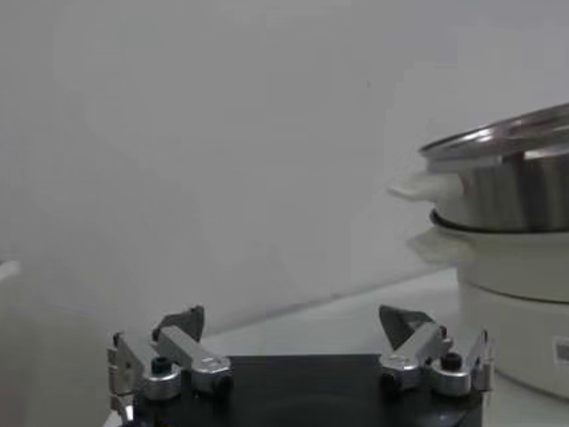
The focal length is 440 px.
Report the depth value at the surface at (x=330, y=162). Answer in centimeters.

71.1 centimeters

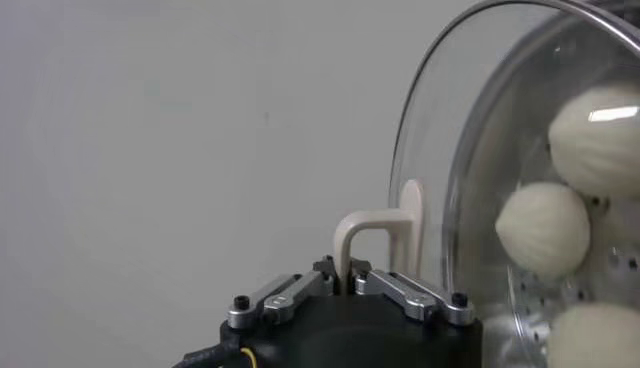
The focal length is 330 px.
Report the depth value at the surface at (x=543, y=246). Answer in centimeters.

25.3 centimeters

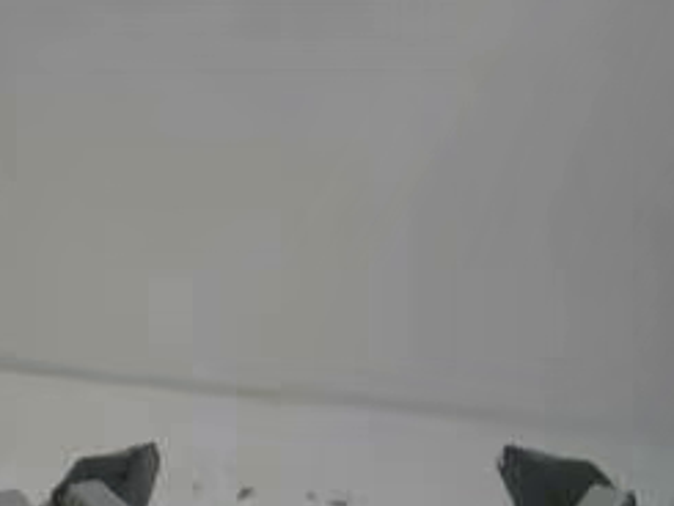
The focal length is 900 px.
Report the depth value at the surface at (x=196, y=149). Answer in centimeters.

63.2 centimeters

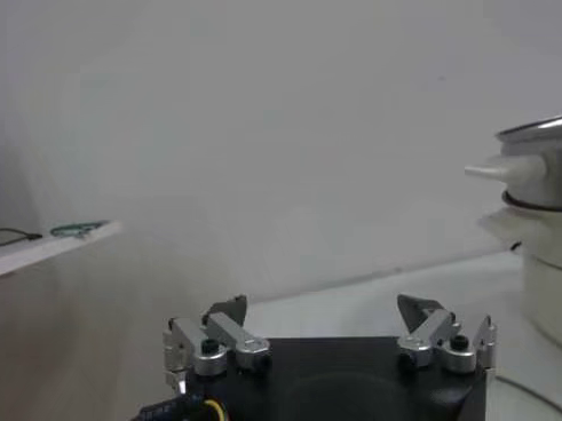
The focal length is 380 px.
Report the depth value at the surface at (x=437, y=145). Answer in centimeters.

64.6 centimeters

